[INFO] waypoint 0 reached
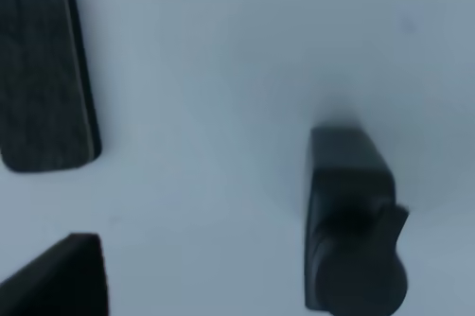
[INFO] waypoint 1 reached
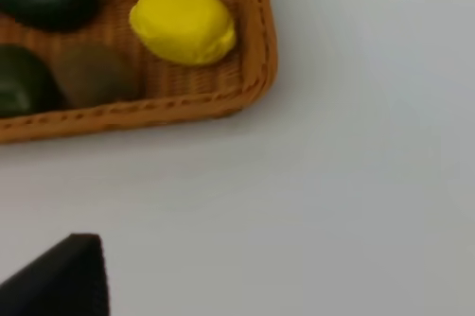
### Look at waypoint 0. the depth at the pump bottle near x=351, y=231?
~20.1 cm

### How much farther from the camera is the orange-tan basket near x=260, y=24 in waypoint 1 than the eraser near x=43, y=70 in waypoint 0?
14.1 cm

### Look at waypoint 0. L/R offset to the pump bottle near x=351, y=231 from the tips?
1.4 cm to the right

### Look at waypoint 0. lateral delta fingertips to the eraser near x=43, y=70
14.0 cm to the left

